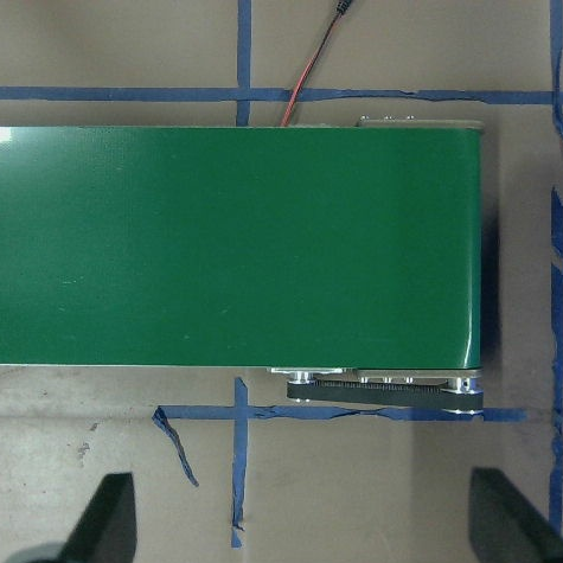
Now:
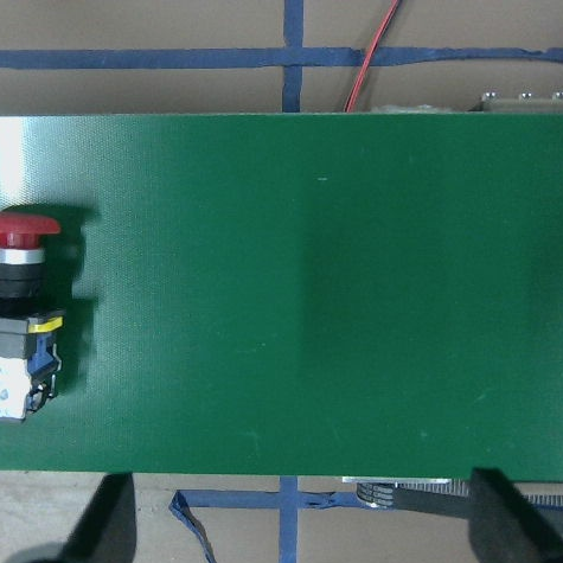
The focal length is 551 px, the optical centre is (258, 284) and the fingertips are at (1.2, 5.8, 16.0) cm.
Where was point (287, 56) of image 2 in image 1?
[239, 93]
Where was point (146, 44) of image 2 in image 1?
[140, 84]
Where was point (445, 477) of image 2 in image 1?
[339, 366]
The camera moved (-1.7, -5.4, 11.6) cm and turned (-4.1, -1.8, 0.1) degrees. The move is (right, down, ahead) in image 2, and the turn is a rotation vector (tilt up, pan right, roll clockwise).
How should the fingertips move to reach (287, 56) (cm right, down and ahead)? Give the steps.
Same point in image 1: (239, 93)
Lens distortion: small
Without the rotation = (239, 93) rotated by (4.1, 1.8, -0.1) degrees = (256, 48)
Shift in x = 256 - 287 = -31 px
Pixels from centre = 256 - 258 = -2 px
Depth = (focal length * move right - pixels from centre * move ahead) / shift = (551 * (-1.7) - (-2) * 11.6) / (-31) = (-936.7 - (-23.2)) / (-31) = -913.5 / (-31) = 29.5 cm
Right of the camera = (x - centre x) * depth / focal length = (287 - 258) * 29.5 / 551 = 1.6 cm
Down from the camera = (y - centre y) * depth / focal length = (56 - 284) * 29.5 / 551 = -12.2 cm
From the fingertips = (right, down, depth) - fingertips = (1.6, -12.2, 29.5) - (1.2, 5.8, 16.0) = (0.4, -18.0, 13.5) cm
Between the fingers? no
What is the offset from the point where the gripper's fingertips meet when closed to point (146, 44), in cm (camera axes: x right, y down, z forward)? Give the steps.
Same point in image 1: (140, 84)
Lens distortion: small
Without the rotation = (140, 84) rotated by (4.1, 1.8, -0.1) degrees = (154, 40)
Shift in x = 154 - 146 = 8 px, too small to triangulate
Estimated depth: about 29.2 cm
Right of the camera = (x - centre x) * depth / focal length = (146 - 258) * 29.2 / 551 = -5.9 cm
Down from the camera = (y - centre y) * depth / focal length = (44 - 284) * 29.2 / 551 = -12.7 cm
From the fingertips = (right, down, depth) - fingertips = (-5.9, -12.7, 29.2) - (1.2, 5.8, 16.0) = (-7.1, -18.5, 13.2) cm
Between the fingers? no
